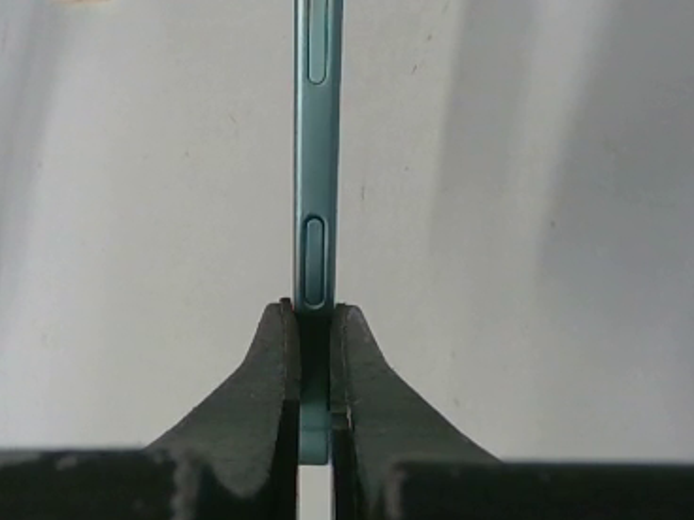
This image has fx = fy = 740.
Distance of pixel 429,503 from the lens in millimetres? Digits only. 34
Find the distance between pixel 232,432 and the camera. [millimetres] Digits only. 84
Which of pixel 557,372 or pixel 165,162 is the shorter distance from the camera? pixel 557,372
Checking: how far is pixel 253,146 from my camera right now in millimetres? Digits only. 402
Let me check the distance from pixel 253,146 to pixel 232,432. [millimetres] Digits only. 331
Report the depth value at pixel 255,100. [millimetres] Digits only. 403
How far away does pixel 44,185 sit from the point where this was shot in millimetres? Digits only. 516
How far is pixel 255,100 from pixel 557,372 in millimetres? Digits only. 216
